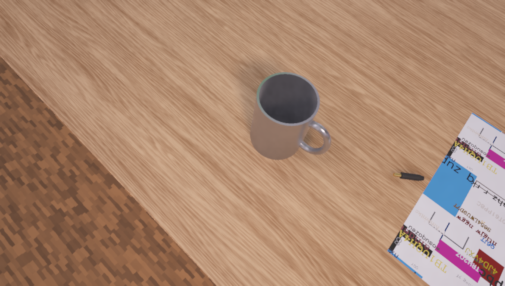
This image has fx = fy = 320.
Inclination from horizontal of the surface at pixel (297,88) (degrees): 90
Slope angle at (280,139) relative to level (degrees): 90
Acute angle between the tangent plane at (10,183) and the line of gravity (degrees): 90
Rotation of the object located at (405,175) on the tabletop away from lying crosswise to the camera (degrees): 6
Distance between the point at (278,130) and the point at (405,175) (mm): 215
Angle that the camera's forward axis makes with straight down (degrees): 26
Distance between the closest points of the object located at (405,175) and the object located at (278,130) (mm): 119
